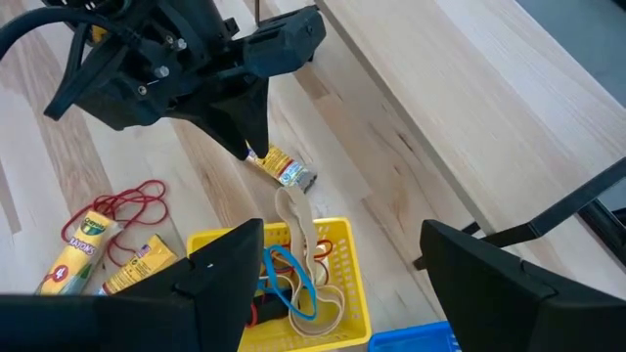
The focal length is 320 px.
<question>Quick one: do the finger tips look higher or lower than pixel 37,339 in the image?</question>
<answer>higher</answer>
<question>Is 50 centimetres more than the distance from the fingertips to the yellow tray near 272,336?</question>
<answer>yes</answer>
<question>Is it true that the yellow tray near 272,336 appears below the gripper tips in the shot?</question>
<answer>yes</answer>
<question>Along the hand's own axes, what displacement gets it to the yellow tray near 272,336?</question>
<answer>5.1 centimetres to the left, 19.8 centimetres down, 13.8 centimetres forward</answer>
